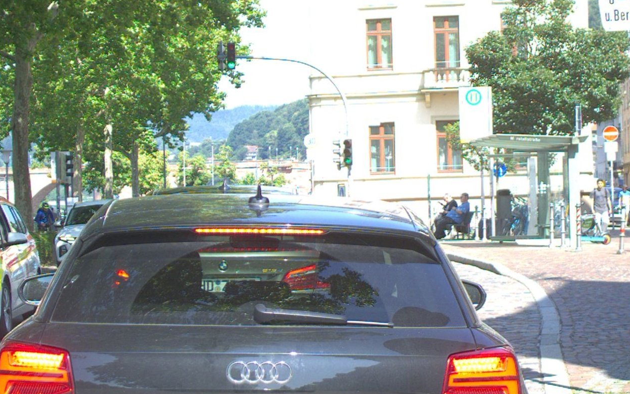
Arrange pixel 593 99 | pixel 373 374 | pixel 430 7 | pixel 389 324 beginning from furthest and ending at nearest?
pixel 430 7, pixel 593 99, pixel 389 324, pixel 373 374

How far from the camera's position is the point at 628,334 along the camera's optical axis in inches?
644

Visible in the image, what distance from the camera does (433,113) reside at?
68872 mm

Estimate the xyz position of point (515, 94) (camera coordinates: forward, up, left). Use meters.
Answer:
(43.52, 2.58, -5.05)

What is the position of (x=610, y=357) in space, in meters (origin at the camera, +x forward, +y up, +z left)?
(14.65, -1.35, -2.51)

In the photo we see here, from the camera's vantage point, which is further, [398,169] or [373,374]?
[398,169]

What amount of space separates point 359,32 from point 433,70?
335cm

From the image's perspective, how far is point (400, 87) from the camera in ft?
226

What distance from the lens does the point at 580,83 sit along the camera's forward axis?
43434 millimetres

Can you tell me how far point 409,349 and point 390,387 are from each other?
177mm

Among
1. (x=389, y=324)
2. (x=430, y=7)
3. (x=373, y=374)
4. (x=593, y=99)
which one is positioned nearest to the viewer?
(x=373, y=374)

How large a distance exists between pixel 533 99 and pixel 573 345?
92.0 ft

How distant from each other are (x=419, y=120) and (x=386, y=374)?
211ft

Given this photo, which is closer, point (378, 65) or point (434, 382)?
point (434, 382)

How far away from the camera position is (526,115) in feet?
143

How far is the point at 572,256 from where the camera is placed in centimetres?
3001

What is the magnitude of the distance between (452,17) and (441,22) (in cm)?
51

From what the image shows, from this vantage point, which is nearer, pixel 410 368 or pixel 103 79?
pixel 410 368

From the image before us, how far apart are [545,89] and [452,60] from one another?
86.8 ft

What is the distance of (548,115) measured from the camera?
43315 millimetres

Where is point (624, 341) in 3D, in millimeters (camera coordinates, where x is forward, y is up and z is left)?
(15750, -1311, -2827)

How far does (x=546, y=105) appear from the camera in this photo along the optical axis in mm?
43453

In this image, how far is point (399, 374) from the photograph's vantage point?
4.89 m
